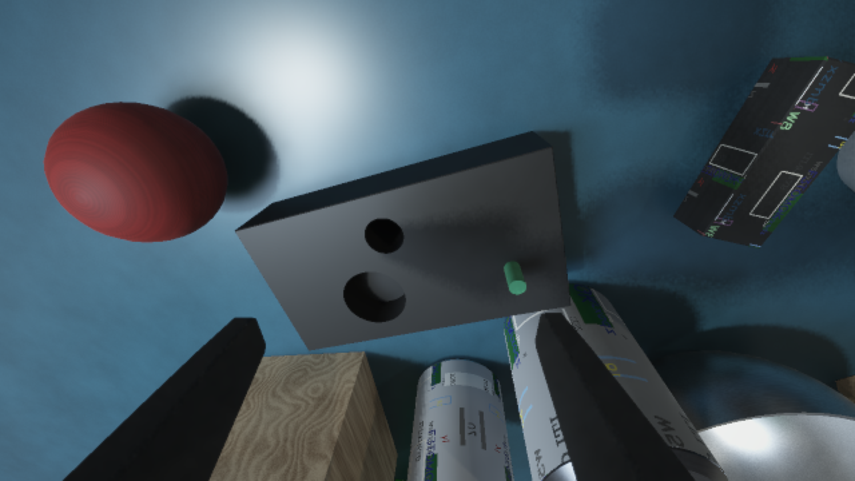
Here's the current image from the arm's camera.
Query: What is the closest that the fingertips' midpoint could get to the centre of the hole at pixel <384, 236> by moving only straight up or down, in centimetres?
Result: 1.7 cm.
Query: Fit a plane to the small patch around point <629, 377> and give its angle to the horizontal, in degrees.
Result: 90°.
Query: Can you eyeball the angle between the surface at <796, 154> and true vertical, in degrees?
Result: 90°.
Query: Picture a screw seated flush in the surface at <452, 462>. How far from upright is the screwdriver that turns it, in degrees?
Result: 90°.
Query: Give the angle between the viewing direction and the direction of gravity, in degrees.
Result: 28°.
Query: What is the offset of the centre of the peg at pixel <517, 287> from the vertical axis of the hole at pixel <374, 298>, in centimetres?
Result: 7.6 cm.
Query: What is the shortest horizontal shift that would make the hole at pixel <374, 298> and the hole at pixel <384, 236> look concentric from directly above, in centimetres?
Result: 4.0 cm.
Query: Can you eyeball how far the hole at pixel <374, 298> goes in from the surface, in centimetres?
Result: 1.9 cm.
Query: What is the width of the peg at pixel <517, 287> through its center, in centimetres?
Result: 0.8 cm.
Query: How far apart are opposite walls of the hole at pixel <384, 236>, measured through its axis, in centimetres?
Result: 2.0 cm.
